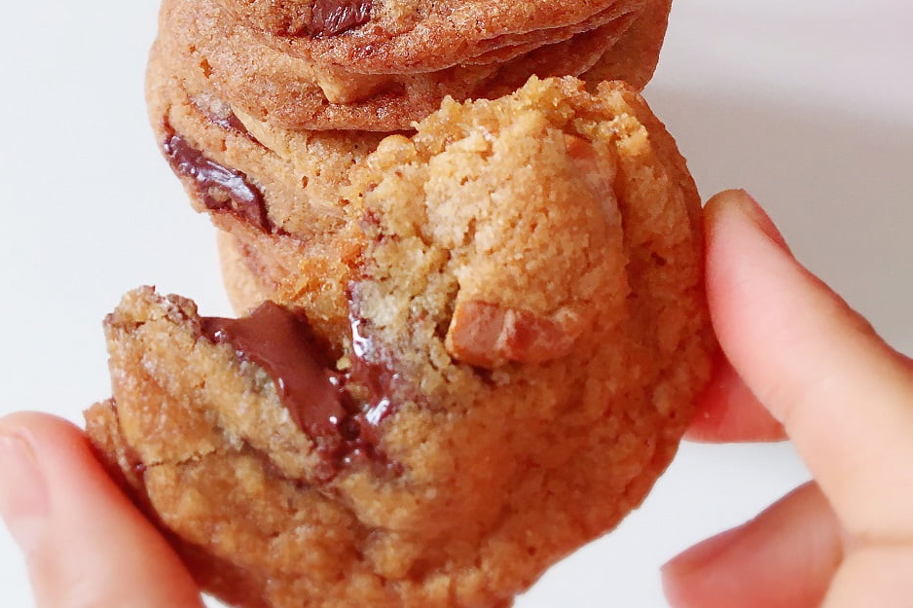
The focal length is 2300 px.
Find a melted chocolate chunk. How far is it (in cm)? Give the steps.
Position in the image: (310, 380)
Edge pixels: (204, 316), (381, 455)
Size in the image = sqrt((381 - 204)^2 + (455 - 316)^2) = 225 px
Actual size: about 2.8 cm
Depth = focal length * actual size / size in the image = 2300 * 2.8 / 225 = 28.6 cm
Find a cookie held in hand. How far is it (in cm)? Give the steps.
Position in the image: (434, 378)
Edge pixels: (191, 565), (691, 183)
Size in the image = sqrt((691 - 191)^2 + (565 - 183)^2) = 629 px
Actual size: about 8.0 cm
Depth = focal length * actual size / size in the image = 2300 * 8.0 / 629 = 29.3 cm
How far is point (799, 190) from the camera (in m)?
0.419
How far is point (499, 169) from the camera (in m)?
0.294
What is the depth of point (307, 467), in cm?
28.8
